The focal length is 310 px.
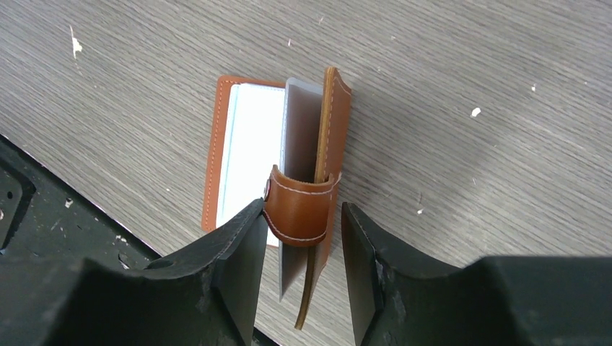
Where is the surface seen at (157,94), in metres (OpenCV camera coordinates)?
(-0.105, -0.056, 0.216)

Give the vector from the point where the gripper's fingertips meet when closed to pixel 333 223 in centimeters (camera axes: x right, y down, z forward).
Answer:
(1.8, 1.2, 3.4)

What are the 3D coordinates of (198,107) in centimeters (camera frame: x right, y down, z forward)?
(-7.4, -4.5, 20.9)

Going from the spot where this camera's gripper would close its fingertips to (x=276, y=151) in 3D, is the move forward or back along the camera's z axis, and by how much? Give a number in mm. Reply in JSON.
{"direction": "forward", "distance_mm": 37}

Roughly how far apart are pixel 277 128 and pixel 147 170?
4.24 inches

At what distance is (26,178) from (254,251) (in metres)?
0.25

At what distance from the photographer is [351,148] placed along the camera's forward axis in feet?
0.61

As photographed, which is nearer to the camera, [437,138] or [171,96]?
[437,138]

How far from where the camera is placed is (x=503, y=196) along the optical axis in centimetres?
16.8

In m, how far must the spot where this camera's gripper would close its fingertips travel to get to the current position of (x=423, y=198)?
0.07

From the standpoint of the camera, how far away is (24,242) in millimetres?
257

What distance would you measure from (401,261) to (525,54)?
0.482 ft

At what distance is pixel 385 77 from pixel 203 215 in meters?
0.14

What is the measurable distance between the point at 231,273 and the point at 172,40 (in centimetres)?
18.7

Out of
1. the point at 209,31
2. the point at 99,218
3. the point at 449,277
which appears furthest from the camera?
the point at 99,218

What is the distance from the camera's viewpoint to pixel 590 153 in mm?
157

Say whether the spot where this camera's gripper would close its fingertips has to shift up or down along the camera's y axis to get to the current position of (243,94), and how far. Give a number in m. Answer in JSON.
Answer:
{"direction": "up", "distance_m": 0.065}

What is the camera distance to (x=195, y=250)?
0.09 m

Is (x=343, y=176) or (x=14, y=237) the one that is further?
(x=14, y=237)

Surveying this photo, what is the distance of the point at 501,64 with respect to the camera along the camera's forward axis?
0.534 ft

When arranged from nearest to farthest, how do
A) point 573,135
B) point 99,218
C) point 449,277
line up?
point 449,277, point 573,135, point 99,218

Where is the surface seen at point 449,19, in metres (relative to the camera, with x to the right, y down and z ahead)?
(0.077, -0.083, 0.167)

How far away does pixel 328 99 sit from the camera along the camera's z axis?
0.424 feet

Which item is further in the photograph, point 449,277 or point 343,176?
point 343,176

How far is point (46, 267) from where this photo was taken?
0.03 metres

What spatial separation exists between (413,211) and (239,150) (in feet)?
0.36

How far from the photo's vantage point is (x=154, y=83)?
216 mm
